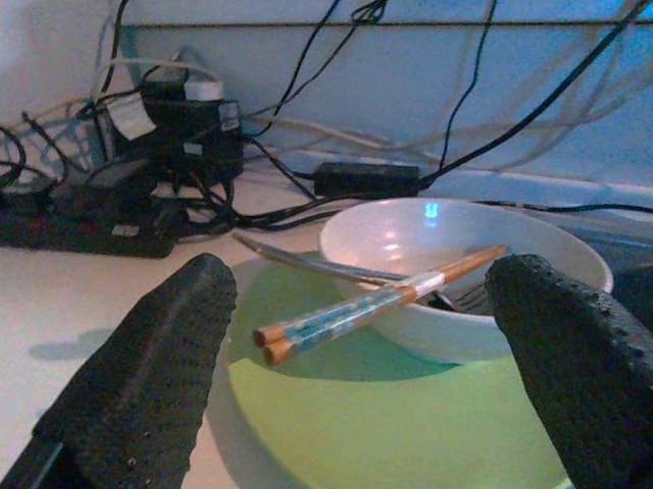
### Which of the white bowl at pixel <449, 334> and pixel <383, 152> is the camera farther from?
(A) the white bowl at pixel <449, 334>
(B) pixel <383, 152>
B

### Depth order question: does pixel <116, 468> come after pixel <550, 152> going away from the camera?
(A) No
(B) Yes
A

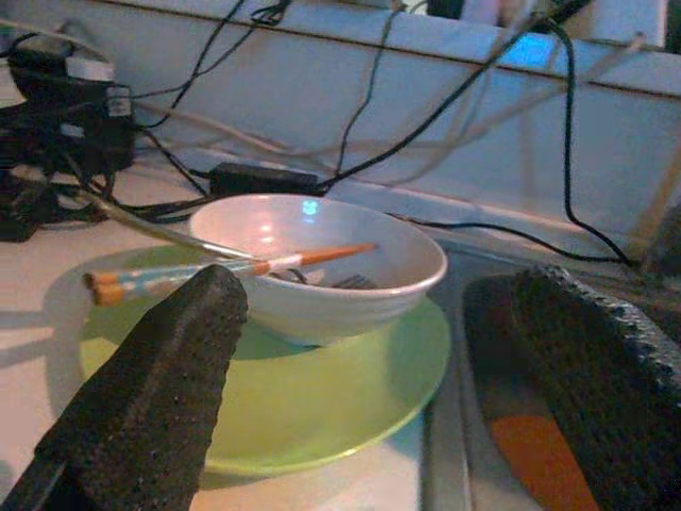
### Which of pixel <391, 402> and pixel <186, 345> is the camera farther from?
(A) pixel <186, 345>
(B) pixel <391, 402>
B

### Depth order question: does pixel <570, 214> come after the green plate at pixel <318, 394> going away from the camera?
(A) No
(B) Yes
B

